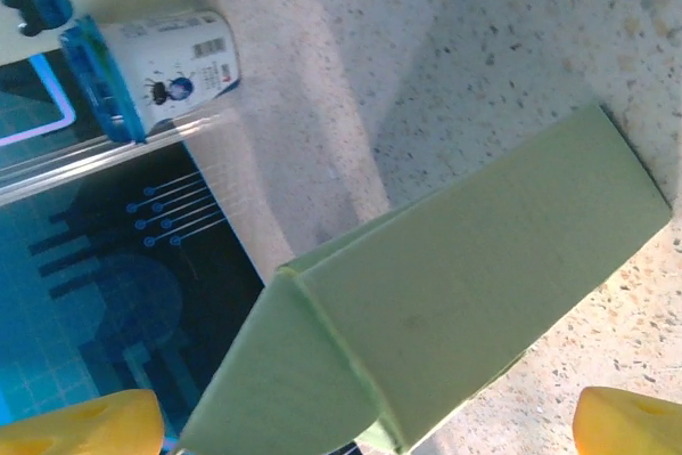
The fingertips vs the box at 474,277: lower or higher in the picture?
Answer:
lower
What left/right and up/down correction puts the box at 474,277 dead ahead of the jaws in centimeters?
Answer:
right by 2.3, up by 2.3
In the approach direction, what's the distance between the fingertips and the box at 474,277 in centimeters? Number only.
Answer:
1.6
